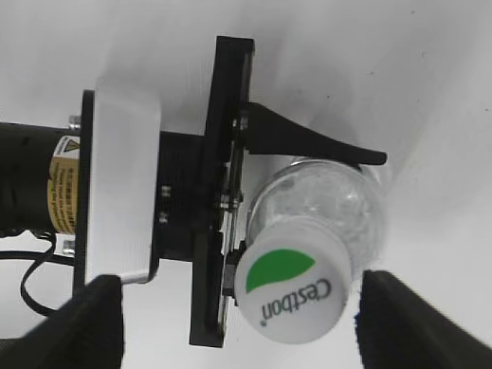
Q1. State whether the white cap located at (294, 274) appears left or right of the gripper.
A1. right

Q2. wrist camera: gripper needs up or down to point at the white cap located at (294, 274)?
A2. up

